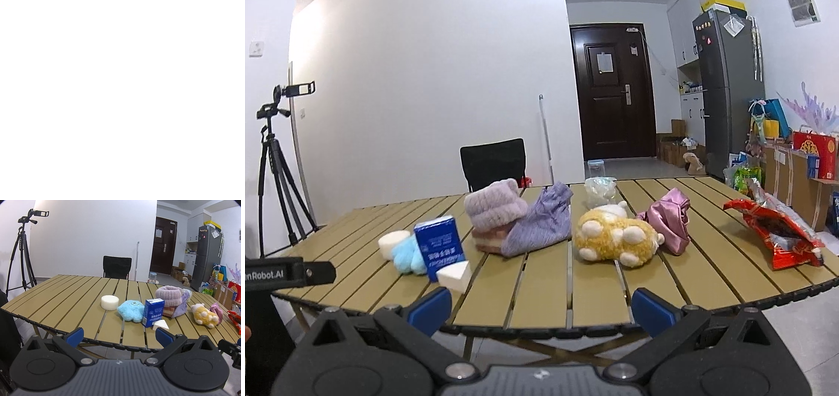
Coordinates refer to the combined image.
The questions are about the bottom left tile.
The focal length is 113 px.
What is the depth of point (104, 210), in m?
1.434
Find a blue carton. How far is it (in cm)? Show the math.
Location: (153, 312)
Endpoints: (151, 326), (155, 298)
Size in pixels = √((155 − 151)² + (326 − 298)²) = 28 px
Real size ≈ 7.7 cm
Distance = focal length × real size / size in pixels = 113 × 7.7 / 28 = 31.1 cm
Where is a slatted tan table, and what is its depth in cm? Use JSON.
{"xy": [60, 296], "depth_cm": 42.4}
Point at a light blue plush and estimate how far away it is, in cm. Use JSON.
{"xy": [130, 311], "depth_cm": 31.6}
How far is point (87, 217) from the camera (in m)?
1.508
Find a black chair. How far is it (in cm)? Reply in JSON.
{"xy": [117, 267], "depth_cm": 137.1}
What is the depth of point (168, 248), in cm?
354.8
